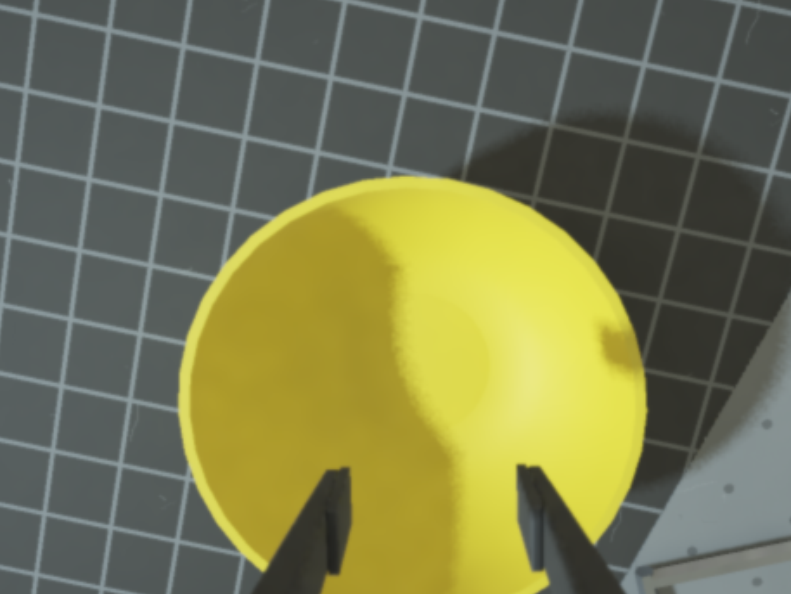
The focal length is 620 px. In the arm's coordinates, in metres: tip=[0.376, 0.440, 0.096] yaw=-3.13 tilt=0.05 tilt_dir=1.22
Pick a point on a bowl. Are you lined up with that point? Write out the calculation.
Bowl: pixel (411, 390)
Spot straight below the gripper: (435, 378)
Offset right in the picture ≈ -0.009 m
Offset up in the picture ≈ -0.004 m
Picture right, in the arm's axes = (cos(yaw), sin(yaw)) = (cos(-3.13), sin(-3.13)) = (-1.000, -0.012)
Picture up, in the arm's axes = (-sin(yaw), cos(yaw)) = (0.012, -1.000)
Move = offset right × picture right + offset up × picture up = -0.009 × (-1.000, -0.012) + (-0.004) × (0.012, -1.000) = (0.009, 0.004) m
New position = tip + move = (0.376, 0.440) + (0.009, 0.004) = (0.385, 0.444) m
Length of the move = √(0.009² + 0.004²) = 0.010 m
Lined up (within 0.02 m)? 0.010 < 0.02, so yes
